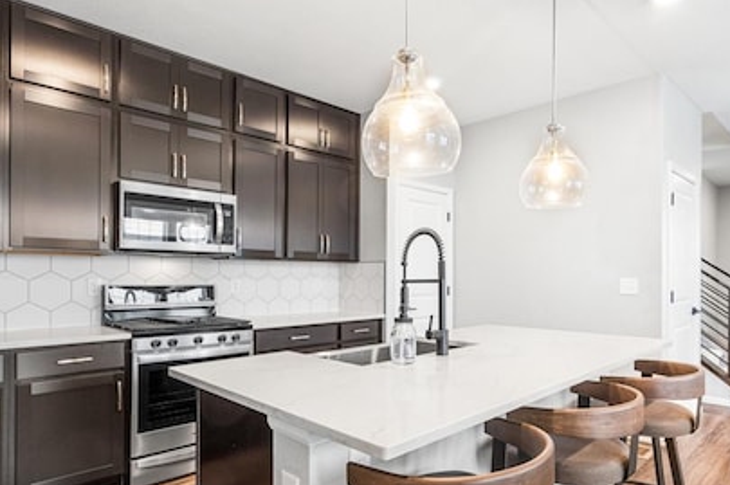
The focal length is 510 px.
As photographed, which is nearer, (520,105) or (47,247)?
(47,247)

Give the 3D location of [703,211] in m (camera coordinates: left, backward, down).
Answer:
(-4.89, -7.22, -0.43)

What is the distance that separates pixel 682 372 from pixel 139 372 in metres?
2.79

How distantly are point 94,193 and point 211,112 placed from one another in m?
0.97

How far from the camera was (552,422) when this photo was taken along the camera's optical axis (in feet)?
4.96

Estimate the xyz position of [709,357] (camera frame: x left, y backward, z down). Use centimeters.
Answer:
(-343, -488, 115)

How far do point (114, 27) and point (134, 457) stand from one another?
8.11 ft

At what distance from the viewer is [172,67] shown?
11.4ft

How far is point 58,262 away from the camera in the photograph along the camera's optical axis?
3.24 m

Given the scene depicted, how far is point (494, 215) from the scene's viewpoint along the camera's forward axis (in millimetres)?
4587

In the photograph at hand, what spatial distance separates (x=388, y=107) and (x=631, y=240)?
253 centimetres

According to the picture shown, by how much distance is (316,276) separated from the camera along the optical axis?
4.70m

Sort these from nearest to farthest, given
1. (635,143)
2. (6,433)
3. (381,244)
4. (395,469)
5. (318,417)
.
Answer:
(318,417)
(395,469)
(6,433)
(635,143)
(381,244)

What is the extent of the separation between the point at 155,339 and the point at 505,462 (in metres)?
2.17

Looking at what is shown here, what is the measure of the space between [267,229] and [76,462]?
1.95m

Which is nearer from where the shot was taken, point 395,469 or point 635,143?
point 395,469

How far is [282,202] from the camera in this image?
13.4ft

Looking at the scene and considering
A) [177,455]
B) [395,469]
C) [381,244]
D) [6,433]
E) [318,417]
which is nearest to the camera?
[318,417]

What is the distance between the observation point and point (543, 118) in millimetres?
4282

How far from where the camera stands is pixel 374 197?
4605 mm

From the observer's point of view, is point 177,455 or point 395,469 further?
point 177,455

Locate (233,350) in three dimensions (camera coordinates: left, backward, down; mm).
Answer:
(851, -3344, 712)

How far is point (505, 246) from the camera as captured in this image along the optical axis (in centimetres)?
447
